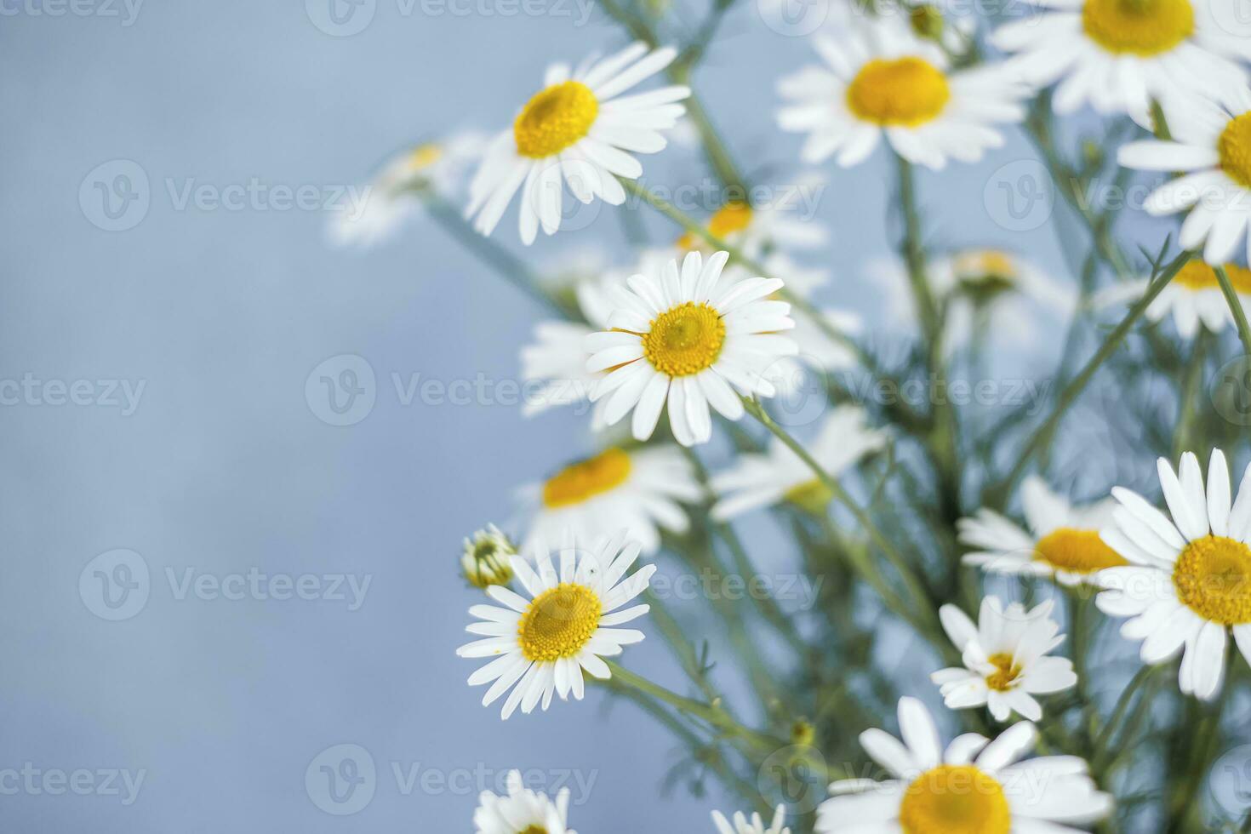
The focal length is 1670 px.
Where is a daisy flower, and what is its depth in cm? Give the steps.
Location: (896, 100)
Edges: (779, 90), (1024, 108)
Apparent size = √((1024 − 779)² + (108 − 90)²) = 246 px
Physical size ≈ 3.5 cm
Distance = focal length × physical size / apparent size = 1670 × 3.5 / 246 = 23.8 cm
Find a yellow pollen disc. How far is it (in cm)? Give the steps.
Location: (899, 91)
Edges: (847, 94), (950, 90)
Apparent size = √((950 − 847)² + (94 − 90)²) = 103 px
Physical size ≈ 1.5 cm
Distance = focal length × physical size / apparent size = 1670 × 1.5 / 103 = 24.3 cm
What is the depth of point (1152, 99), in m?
0.206
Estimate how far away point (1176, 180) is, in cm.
19.8
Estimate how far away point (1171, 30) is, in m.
0.211
